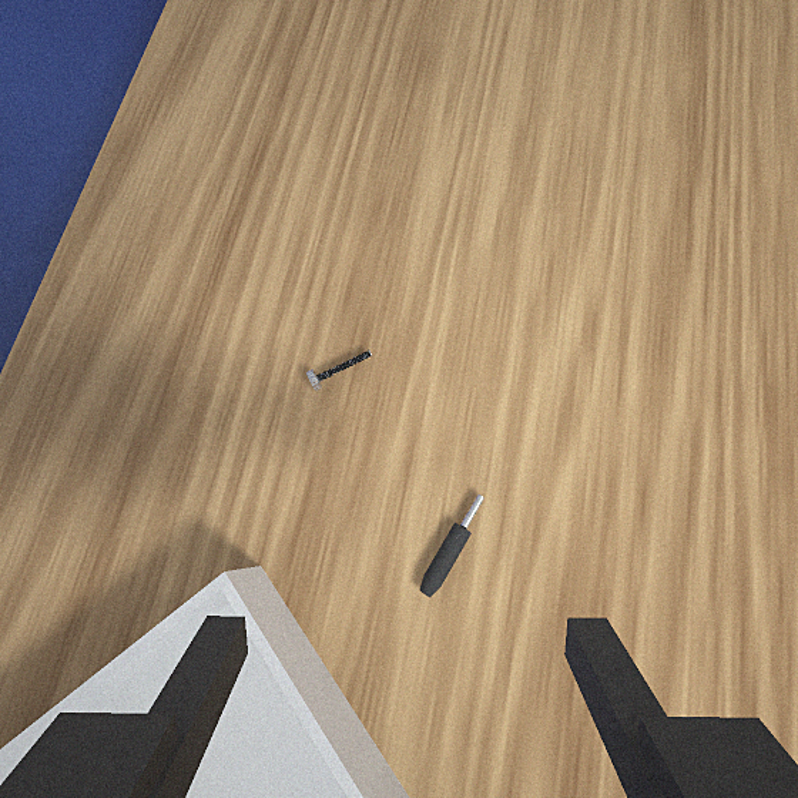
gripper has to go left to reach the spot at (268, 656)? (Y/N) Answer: Y
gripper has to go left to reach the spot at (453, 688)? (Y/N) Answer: N
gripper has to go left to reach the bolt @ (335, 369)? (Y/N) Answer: Y
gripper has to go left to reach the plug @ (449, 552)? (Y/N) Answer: N
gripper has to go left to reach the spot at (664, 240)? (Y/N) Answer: N
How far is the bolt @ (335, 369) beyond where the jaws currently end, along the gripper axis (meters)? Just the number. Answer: 0.156
